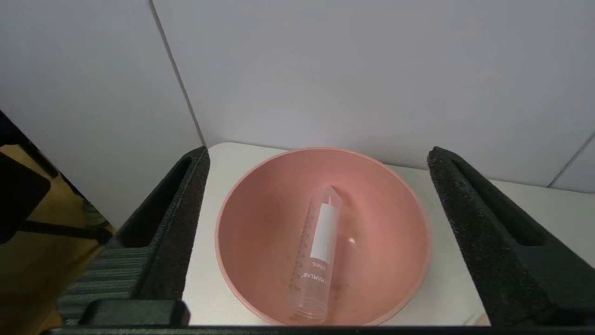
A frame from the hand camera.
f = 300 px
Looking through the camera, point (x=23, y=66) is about 36.8 centimetres away.
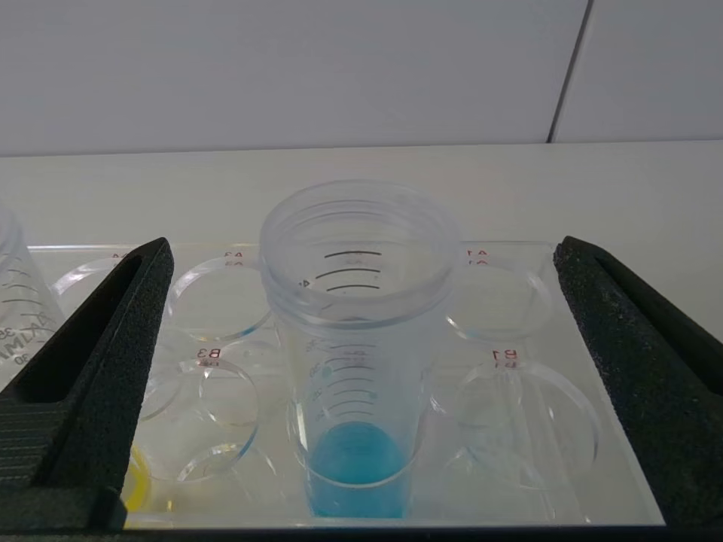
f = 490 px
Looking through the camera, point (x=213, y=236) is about 26.3 centimetres away.
